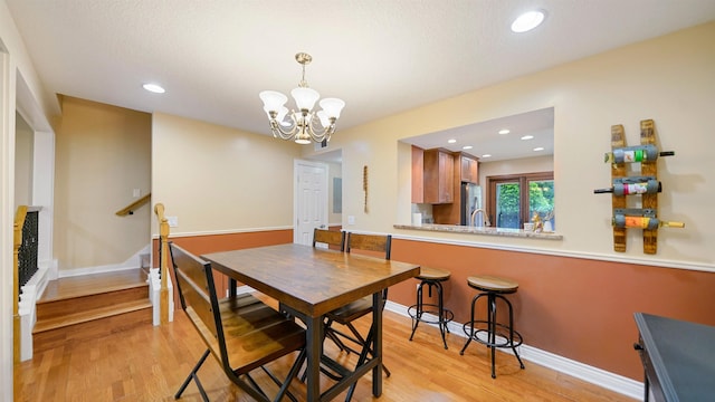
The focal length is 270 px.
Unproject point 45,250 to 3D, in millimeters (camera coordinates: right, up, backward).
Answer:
(-3809, -606, -3254)

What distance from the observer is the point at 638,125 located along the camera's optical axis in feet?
5.99

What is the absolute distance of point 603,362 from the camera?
192 cm

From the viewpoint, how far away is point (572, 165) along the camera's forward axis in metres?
2.08

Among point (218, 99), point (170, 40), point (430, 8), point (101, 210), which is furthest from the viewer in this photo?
point (101, 210)

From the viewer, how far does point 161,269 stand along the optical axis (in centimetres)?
299

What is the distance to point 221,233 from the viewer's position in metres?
3.69

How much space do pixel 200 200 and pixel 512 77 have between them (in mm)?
3774

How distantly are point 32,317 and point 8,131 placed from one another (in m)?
1.95

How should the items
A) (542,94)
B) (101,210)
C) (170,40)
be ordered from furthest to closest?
(101,210) → (542,94) → (170,40)

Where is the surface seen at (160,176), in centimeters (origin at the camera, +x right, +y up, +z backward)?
(-237, 29, -321)

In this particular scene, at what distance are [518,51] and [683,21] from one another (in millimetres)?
865

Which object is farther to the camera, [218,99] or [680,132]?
[218,99]

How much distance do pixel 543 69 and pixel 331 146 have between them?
2730mm

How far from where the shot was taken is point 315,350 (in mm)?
1310

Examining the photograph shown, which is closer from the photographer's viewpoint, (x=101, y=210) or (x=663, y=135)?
(x=663, y=135)

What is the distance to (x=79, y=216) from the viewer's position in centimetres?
360

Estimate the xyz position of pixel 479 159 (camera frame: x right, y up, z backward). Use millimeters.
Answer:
(2436, 834, -5312)

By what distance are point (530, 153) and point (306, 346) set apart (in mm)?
5117

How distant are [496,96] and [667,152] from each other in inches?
47.5

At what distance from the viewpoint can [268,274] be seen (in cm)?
159

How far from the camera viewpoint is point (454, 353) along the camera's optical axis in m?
2.32

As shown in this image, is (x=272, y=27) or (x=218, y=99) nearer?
(x=272, y=27)
